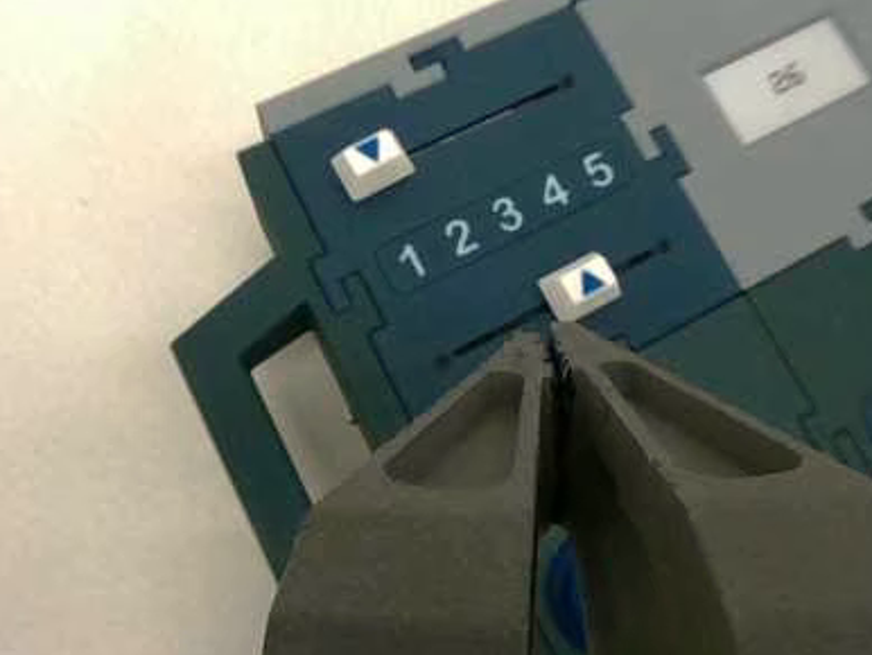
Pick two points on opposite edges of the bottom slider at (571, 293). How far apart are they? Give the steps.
Physical span ≈ 2.0 cm
Opposite edges: (547, 305), (614, 272)
Apparent span = sqrt((614 - 547)^2 + (305 - 272)^2) = 75 px
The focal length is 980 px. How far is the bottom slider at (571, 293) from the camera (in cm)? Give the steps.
Distance = focal length * physical span / apparent span = 980 * 2.0 / 75 = 26.1 cm
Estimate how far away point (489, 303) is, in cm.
26.8
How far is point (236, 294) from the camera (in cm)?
26.2
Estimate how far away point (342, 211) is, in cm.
27.1
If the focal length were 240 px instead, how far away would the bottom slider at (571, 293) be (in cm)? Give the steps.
Distance = focal length * physical span / apparent span = 240 * 2.0 / 75 = 6.4 cm
